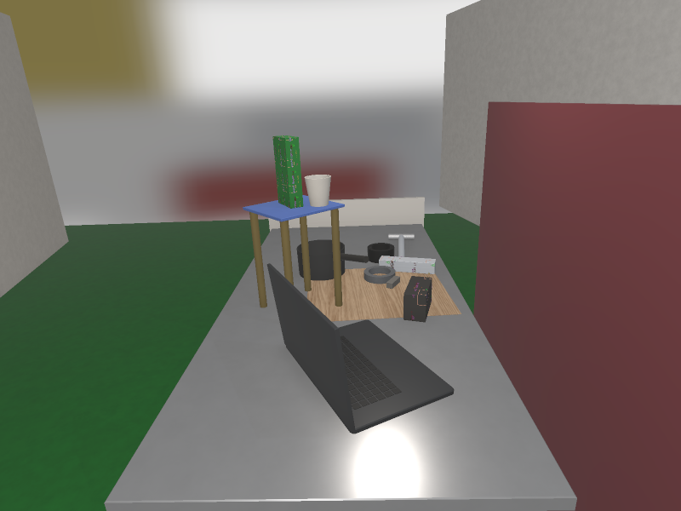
1. Now find how far the hammer at (x=401, y=241) is from the pot at (x=325, y=261). I need it in centimeters.
44.4
2. Check the photo: how much farther is the hammer at (x=401, y=241) than the box at (x=288, y=170), in centimeters?
64.3
3. Is the pot at (x=325, y=261) in excess of 200 centimeters from the lens?
No.
4. Tell me if the surface at (x=240, y=320) is nearer to the camera than 200 centimeters.
Yes.
